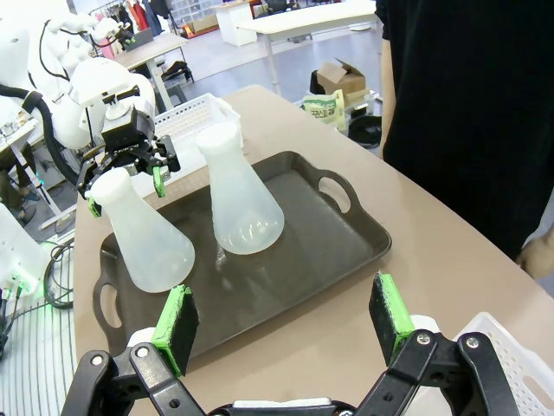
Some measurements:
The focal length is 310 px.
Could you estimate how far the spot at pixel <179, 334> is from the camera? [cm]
10.8 centimetres

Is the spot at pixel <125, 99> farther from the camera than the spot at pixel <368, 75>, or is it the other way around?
the spot at pixel <368, 75>

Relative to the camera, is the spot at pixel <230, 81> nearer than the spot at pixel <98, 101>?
no

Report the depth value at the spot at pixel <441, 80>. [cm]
37.8 centimetres

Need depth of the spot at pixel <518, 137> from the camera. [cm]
32.3 centimetres

